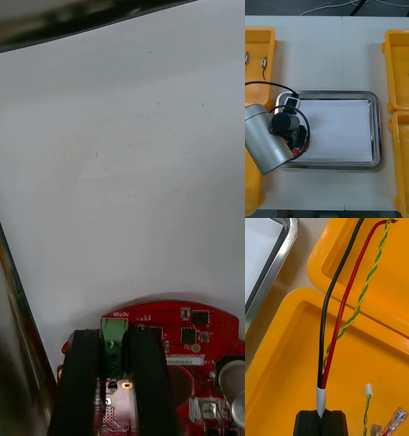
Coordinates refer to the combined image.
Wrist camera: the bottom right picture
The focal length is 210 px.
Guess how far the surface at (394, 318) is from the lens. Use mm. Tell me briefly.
The surface at (394, 318) sits 220 mm from the camera.
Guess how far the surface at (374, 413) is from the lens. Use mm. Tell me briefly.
The surface at (374, 413) sits 299 mm from the camera.
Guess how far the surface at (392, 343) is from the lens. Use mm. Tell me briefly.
The surface at (392, 343) sits 223 mm from the camera.
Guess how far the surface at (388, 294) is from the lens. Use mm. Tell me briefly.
The surface at (388, 294) sits 281 mm from the camera.
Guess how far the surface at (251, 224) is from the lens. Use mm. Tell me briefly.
The surface at (251, 224) sits 265 mm from the camera.
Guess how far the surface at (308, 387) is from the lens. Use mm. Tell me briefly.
The surface at (308, 387) sits 293 mm from the camera.
